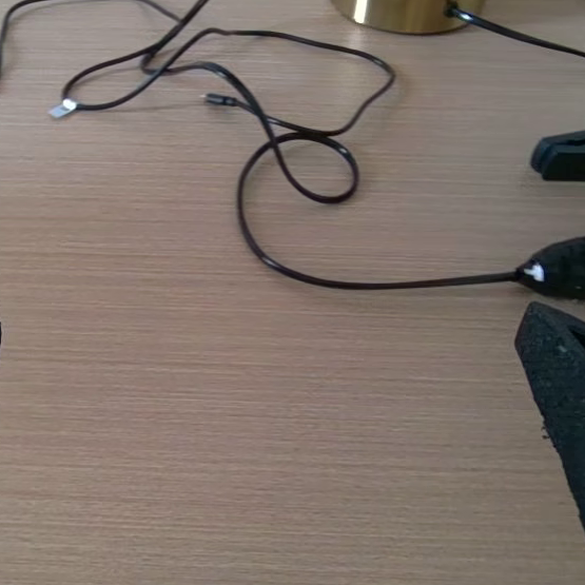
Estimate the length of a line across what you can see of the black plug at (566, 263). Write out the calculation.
Real size ≈ 3.1 cm
Opposite edges: (556, 243), (584, 298)
Size in the image = √((584 − 556)² + (298 − 243)²) = 62 px
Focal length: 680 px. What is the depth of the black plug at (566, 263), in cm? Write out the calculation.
Depth = focal length × real size ÷ size in the image = 680 × 3.1 ÷ 62 = 34.0 cm
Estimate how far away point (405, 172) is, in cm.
39.9
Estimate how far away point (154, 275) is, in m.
0.353
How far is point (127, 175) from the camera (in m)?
0.399
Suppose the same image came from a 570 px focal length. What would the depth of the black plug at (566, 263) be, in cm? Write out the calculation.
Depth = focal length × real size ÷ size in the image = 570 × 3.1 ÷ 62 = 28.5 cm
